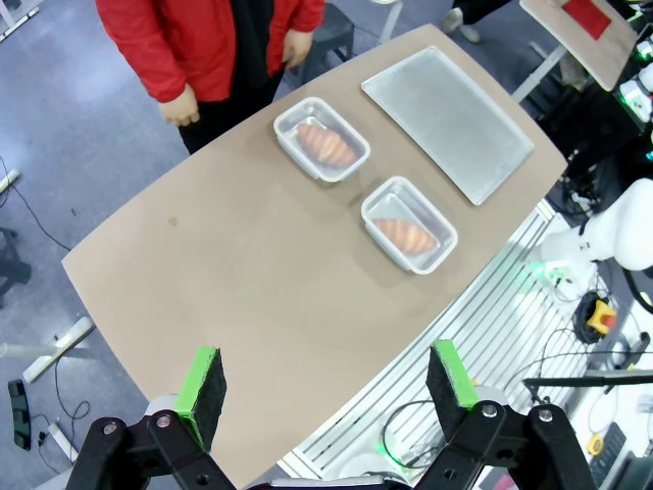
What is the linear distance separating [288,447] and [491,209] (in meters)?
0.688

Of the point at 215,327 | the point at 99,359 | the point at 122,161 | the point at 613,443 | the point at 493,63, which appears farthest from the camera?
the point at 493,63

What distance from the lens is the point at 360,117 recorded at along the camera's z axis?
32.73 inches

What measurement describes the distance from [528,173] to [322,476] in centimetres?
91.5

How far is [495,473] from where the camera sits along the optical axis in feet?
2.400

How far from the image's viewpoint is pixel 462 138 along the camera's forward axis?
2.825 feet

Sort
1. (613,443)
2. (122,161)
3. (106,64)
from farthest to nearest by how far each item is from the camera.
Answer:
(106,64), (122,161), (613,443)

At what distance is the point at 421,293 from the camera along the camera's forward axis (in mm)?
743

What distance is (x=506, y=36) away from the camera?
2.381 metres

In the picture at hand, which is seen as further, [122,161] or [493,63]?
[493,63]

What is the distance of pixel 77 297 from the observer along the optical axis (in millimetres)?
1433

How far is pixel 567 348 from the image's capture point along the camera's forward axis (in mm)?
917

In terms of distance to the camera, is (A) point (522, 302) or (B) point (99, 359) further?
(B) point (99, 359)

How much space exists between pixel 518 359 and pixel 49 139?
2365mm

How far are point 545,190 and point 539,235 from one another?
174mm

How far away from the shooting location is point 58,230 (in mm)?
1491

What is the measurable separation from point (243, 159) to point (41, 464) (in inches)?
70.64

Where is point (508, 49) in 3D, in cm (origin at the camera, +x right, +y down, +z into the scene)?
(141.6, -156.0, 233.4)

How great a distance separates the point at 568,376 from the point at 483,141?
2.403 ft

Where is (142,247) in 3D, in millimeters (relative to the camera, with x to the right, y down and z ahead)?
(-368, -6, 679)

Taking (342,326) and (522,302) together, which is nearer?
(342,326)

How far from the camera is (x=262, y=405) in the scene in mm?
643

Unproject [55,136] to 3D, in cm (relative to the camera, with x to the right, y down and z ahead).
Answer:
(-150.1, -63.3, 159.5)
